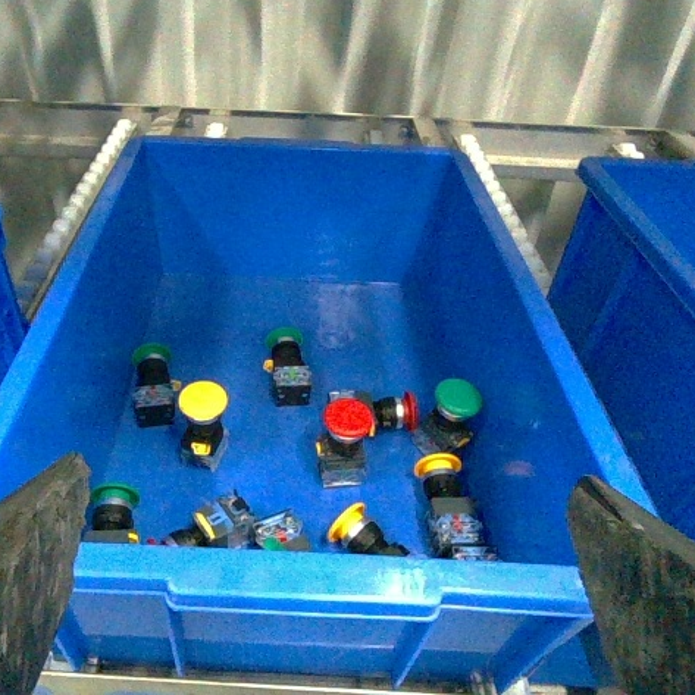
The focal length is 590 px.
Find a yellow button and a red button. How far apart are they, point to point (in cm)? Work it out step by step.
Yellow button: pixel (203, 400), depth: about 47.4 cm
Red button: pixel (350, 416), depth: about 46.6 cm
Difference in the image plane: about 11.8 cm
Depth difference = 47.4 - 46.6 = 0.8 cm
Distance = sqrt(difference in the image plane^2 + depth difference^2) = sqrt(11.8^2 + 0.8^2) = 11.8 cm
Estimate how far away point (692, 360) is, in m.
0.405
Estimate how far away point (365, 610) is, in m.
0.261
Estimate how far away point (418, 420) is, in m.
0.537
